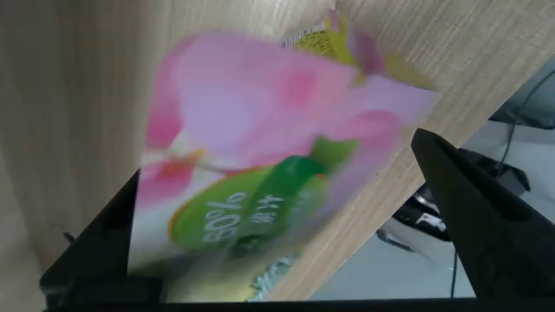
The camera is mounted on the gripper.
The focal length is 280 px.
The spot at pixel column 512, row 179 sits 85.1 centimetres from the camera.
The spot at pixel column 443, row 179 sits 9.8 centimetres from the camera.
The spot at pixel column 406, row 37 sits 17.8 centimetres from the camera.
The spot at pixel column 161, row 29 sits 22.6 centimetres from the camera.
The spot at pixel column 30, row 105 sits 33.9 centimetres from the camera.
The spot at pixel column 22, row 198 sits 43.4 centimetres from the camera.
